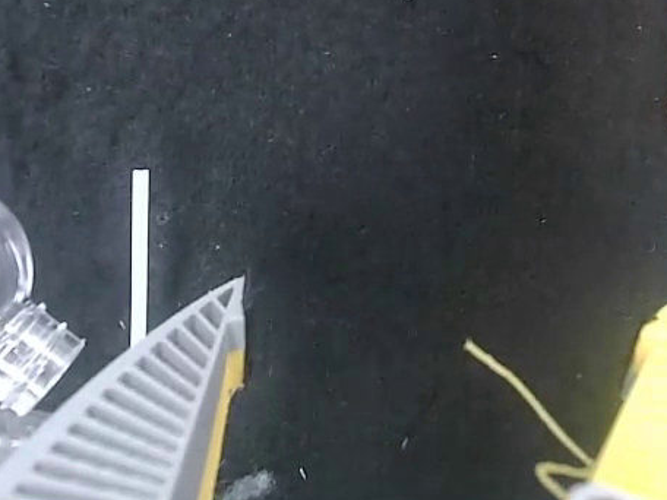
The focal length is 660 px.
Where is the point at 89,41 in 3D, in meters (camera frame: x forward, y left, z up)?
(0.167, 0.062, 0.053)

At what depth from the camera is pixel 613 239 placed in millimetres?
198

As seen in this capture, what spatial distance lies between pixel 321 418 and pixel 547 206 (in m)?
0.088

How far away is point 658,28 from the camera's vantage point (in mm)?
199

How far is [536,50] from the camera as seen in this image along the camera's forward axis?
19.1cm

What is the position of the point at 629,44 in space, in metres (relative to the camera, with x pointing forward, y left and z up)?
(0.197, -0.089, 0.062)

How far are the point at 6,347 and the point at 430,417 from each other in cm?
11.1

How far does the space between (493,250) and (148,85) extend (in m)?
0.105

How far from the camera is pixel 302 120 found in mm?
179

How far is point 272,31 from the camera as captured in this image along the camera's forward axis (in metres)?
0.176

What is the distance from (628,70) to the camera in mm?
197

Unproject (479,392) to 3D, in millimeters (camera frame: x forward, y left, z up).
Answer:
(191, -41, -40)

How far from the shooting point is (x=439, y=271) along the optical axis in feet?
0.614

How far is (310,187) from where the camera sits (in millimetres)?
179

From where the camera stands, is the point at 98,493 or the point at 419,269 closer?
the point at 98,493

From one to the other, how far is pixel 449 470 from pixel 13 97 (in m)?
0.151

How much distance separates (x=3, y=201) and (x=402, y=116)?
106 millimetres

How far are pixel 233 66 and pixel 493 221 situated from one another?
8.5 centimetres

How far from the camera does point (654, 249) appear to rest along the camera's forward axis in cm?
20.0

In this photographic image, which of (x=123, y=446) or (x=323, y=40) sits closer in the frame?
(x=123, y=446)
